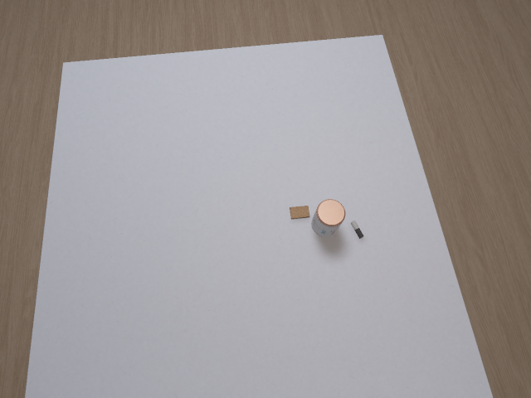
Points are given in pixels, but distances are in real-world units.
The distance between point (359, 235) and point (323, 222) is 149 millimeters.
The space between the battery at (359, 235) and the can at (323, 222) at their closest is 36 millimeters.
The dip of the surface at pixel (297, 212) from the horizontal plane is 1 degree.
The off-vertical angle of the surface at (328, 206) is 90 degrees.
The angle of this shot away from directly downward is 21 degrees.
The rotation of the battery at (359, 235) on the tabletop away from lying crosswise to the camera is 65 degrees.
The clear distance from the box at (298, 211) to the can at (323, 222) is 8 millimeters.
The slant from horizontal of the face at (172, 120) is 0 degrees.
